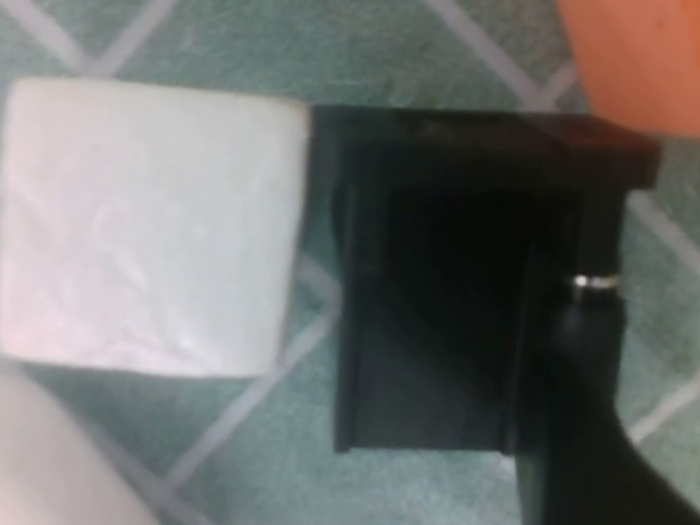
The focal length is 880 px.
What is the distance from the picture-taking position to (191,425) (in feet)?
0.396

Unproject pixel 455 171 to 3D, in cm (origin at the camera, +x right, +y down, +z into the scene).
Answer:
(1.1, -1.0, 9.3)

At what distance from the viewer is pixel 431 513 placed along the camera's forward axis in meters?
0.129

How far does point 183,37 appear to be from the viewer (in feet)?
0.348

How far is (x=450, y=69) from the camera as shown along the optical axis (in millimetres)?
112

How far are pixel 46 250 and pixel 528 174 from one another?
0.049 m

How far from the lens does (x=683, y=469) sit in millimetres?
131

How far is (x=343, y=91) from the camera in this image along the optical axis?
110 millimetres

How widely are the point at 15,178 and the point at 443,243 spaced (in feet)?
0.159

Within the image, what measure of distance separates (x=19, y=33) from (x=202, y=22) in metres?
0.021

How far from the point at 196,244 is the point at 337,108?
3.4cm

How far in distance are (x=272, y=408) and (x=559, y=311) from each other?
0.138 feet

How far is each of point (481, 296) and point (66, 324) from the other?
49 mm

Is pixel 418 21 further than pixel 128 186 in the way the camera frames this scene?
Yes

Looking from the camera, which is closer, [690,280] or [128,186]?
[128,186]

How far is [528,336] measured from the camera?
0.108m

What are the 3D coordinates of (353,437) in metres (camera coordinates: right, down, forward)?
(0.000, 0.022, 0.110)

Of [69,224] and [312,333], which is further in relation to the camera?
[312,333]

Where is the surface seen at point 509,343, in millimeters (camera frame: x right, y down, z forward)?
(19, 10, 109)

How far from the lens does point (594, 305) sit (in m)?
0.102

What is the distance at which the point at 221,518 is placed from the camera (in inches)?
4.88
